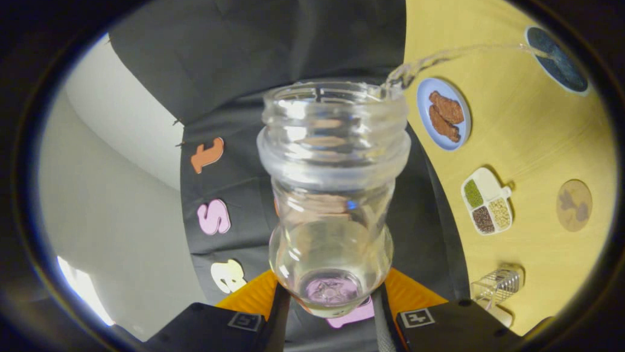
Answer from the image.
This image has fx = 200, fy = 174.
Okay, point (356, 274) versus point (471, 123): which one's closer to the camera?
Answer:
point (356, 274)
Could you estimate how far point (421, 300) is from the camera? I need it in mm. Number only.
Answer:
73
depth of point (220, 217)
I need it in mm. Number only.
Answer:
957
Let me check the distance from point (220, 217) to point (421, 300). I need it in mm. Number only.
Answer:
1055
Please report the distance between the lens and point (232, 128). I need it in mm. Number only.
Answer:
1126
Distance of point (177, 104) from the lens? I need it in mm. Number only.
Answer:
1044
